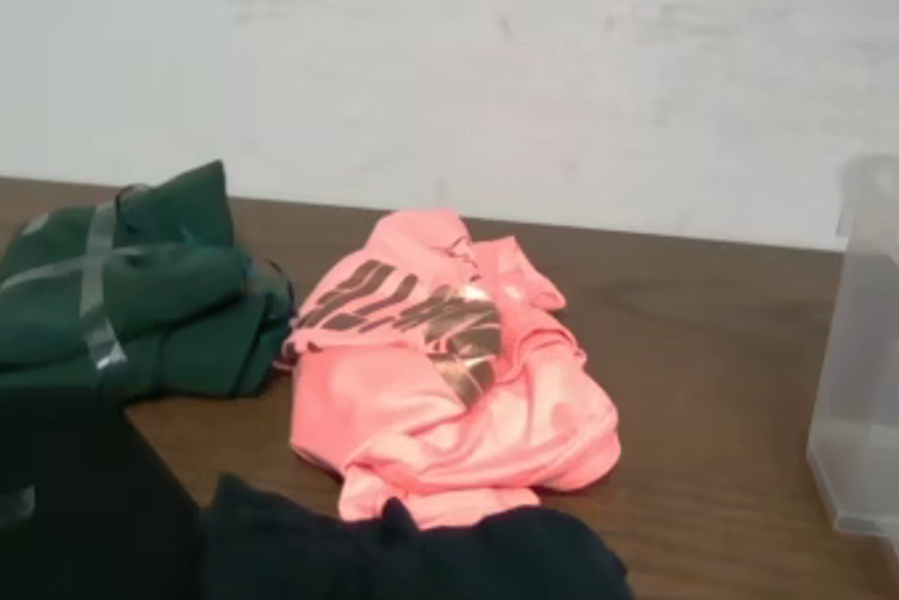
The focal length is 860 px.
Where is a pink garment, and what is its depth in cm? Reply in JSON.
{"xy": [457, 415], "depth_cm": 34.3}
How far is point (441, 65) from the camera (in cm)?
55.9
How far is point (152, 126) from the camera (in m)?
0.59
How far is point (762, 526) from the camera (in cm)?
35.9
